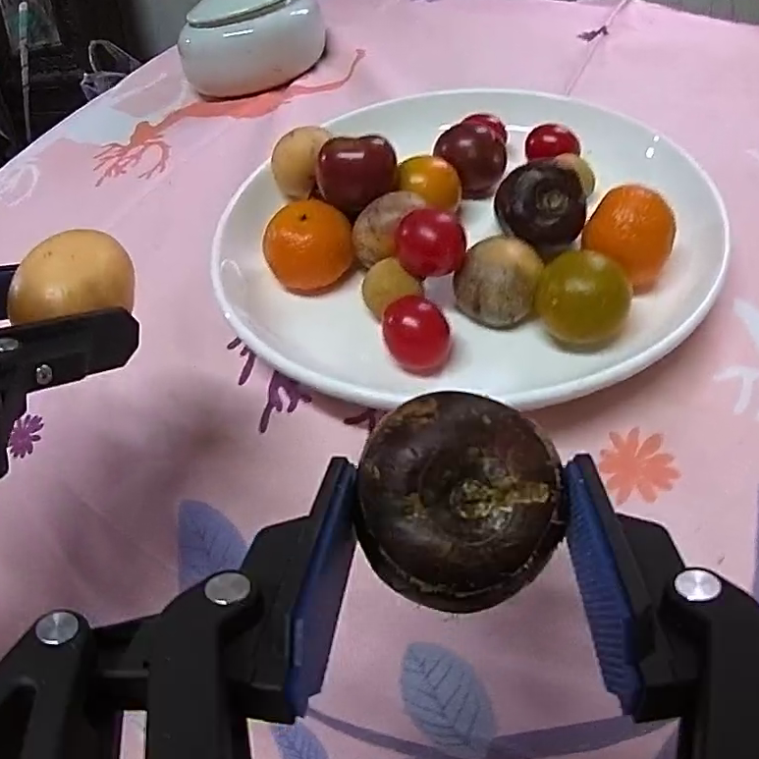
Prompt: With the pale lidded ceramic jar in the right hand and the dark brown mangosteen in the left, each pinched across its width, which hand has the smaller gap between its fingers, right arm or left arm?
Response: Left arm

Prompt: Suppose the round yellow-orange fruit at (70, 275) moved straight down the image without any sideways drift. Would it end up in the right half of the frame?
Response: No

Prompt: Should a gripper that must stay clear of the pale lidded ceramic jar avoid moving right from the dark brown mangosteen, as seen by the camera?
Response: No

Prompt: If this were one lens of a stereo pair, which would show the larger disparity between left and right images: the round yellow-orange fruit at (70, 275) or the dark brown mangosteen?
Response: The dark brown mangosteen

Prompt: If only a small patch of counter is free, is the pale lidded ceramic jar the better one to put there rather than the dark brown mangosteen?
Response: No

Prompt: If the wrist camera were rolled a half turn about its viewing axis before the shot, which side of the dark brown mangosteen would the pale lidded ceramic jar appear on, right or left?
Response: Right

